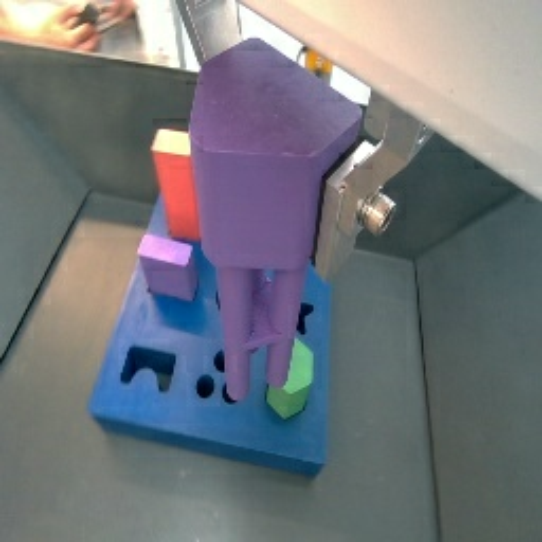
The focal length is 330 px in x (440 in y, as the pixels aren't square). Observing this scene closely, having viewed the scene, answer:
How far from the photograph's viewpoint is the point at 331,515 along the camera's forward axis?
12.93 inches

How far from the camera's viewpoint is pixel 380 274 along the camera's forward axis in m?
0.461

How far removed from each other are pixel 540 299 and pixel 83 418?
489 millimetres

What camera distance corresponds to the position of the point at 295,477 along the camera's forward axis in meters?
0.342

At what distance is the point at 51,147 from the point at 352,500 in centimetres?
51.8

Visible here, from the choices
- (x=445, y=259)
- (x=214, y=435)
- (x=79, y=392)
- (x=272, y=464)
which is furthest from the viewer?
(x=445, y=259)

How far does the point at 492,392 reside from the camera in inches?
13.18

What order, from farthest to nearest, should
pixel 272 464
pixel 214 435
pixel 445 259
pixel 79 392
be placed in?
pixel 445 259, pixel 79 392, pixel 272 464, pixel 214 435

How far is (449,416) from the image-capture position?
14.03 inches

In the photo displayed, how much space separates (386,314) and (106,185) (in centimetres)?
42.3

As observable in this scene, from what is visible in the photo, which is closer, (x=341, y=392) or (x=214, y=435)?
(x=214, y=435)

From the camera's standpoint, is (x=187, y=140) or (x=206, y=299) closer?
(x=187, y=140)

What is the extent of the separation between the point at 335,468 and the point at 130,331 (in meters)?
0.244

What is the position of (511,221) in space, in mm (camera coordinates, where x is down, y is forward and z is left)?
(-44, 383, -289)

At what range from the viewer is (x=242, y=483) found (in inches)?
13.27

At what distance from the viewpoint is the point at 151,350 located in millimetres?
344

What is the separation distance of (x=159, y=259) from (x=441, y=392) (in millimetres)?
329

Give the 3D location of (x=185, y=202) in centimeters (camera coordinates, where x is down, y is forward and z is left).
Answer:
(-5.8, 37.0, 8.9)

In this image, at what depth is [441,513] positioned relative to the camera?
32.7cm

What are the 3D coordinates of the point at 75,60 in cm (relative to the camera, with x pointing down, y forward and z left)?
(-19.7, 40.8, 23.7)

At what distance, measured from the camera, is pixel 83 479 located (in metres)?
0.330

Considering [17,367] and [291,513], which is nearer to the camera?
[291,513]

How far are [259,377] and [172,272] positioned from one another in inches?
4.73
